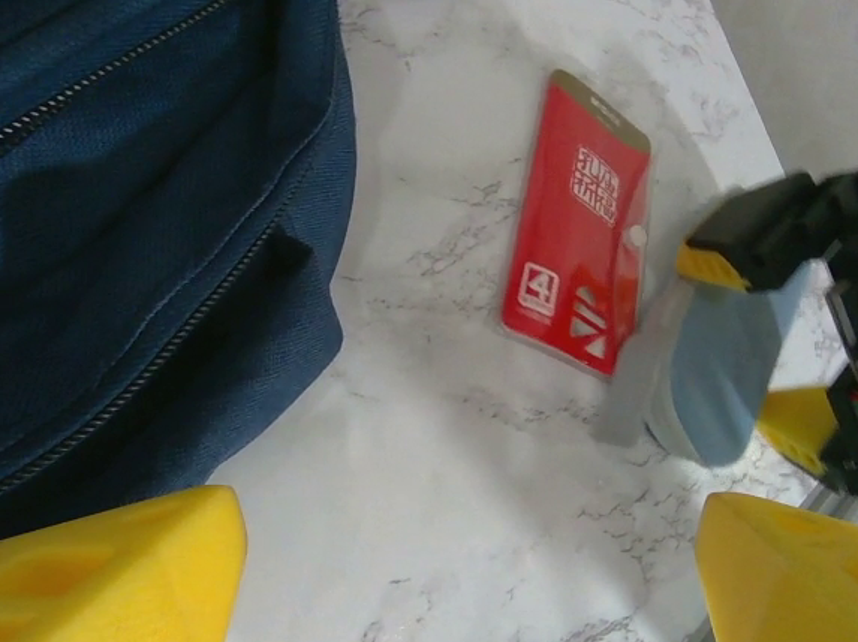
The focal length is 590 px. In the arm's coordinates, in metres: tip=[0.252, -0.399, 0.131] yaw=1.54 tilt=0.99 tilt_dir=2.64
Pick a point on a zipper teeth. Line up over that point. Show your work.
Zipper teeth: pixel (26, 124)
Going straight down, the gripper lands at: (262, 524)
Gap right in the picture ≈ -0.073 m
Gap up in the picture ≈ 0.061 m
Picture right, in the arm's axes = (cos(yaw), sin(yaw)) = (cos(1.54), sin(1.54)) = (0.031, 1.000)
Picture up, in the arm's axes = (-sin(yaw), cos(yaw)) = (-1.000, 0.031)
Move = gap right × picture right + gap up × picture up = -0.073 × (0.031, 1.000) + 0.061 × (-1.000, 0.031) = (-0.063, -0.071) m
Target = tip + move = (0.252, -0.399) + (-0.063, -0.071) = (0.189, -0.470) m
Distance to move = √((-0.063)² + (-0.071)²) = 0.095 m
Lined up before the move (within 0.02 m)? 0.095 ≥ 0.02, so no
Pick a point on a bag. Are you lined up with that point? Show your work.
Bag: pixel (172, 123)
Going straight down, the gripper lands at: (262, 524)
Gap right in the picture ≈ -0.051 m
Gap up in the picture ≈ 0.075 m
Picture right, in the arm's axes = (cos(yaw), sin(yaw)) = (cos(1.54), sin(1.54)) = (0.031, 1.000)
Picture up, in the arm's axes = (-sin(yaw), cos(yaw)) = (-1.000, 0.031)
Move = gap right × picture right + gap up × picture up = -0.051 × (0.031, 1.000) + 0.075 × (-1.000, 0.031) = (-0.077, -0.049) m
Target = tip + move = (0.252, -0.399) + (-0.077, -0.049) = (0.175, -0.448) m
Distance to move = √((-0.077)² + (-0.049)²) = 0.091 m
Lined up (within 0.02 m)? 0.091 ≥ 0.02, so no
